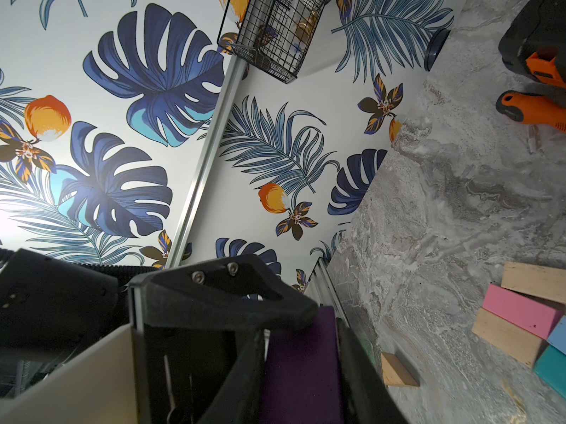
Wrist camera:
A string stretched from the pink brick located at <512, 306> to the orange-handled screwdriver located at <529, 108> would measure 22.0 cm.
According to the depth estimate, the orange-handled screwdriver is 28.7 cm from the camera.
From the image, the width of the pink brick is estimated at 2.9 cm.
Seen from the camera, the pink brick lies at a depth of 25.3 cm.
